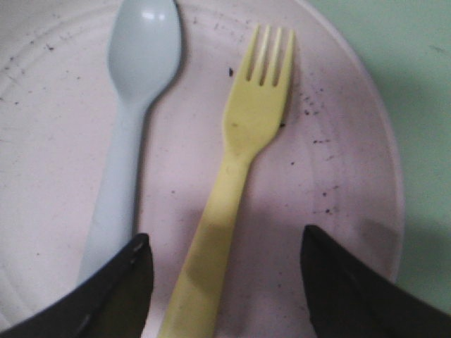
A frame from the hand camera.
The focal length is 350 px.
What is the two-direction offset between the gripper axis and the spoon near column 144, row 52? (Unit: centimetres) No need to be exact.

The sideways and vertical offset from the gripper's axis to the spoon near column 144, row 52 is 4 centimetres to the left and 6 centimetres up.

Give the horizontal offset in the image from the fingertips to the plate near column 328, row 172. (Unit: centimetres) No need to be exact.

4 centimetres to the right to line up with the plate near column 328, row 172.

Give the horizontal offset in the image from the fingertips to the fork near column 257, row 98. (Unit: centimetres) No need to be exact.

1 centimetre to the right to line up with the fork near column 257, row 98.

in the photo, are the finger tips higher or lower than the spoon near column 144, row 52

The finger tips are lower in the photo.

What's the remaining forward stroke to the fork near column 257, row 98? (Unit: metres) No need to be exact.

0.05 metres along the approach axis.

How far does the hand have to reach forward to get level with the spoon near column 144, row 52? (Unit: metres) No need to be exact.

0.07 metres in the pointing direction.

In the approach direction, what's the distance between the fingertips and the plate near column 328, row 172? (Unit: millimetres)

42 millimetres.

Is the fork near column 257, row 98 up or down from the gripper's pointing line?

In gripper coordinates, pointing straight at the fork near column 257, row 98 requires the gripper to move up.

